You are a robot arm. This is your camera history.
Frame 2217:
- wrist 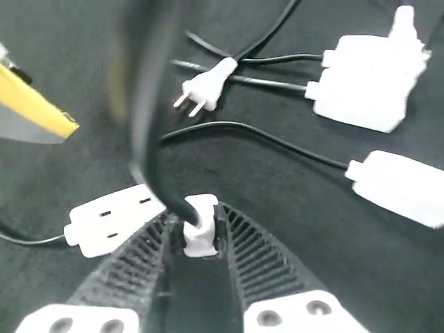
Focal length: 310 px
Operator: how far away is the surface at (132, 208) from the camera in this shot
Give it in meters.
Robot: 0.171m
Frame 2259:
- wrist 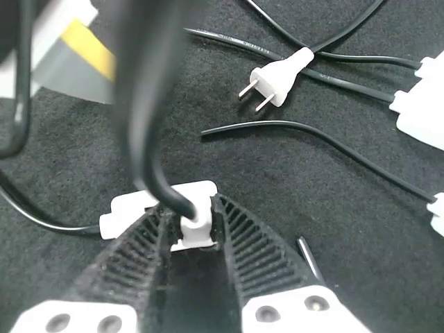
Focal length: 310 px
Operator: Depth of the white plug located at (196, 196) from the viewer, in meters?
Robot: 0.130m
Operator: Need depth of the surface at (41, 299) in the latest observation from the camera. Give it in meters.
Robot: 0.149m
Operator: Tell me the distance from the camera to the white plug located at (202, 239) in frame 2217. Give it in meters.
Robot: 0.122m
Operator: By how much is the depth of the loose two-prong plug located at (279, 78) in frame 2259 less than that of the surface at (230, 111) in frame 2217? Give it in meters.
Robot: 0.037m
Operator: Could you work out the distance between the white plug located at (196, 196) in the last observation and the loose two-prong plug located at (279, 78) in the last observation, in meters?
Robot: 0.084m
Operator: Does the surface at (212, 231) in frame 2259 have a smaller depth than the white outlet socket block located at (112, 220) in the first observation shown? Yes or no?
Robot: Yes
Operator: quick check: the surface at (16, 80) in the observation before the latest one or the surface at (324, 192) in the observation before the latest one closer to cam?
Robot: The surface at (16, 80) in the observation before the latest one
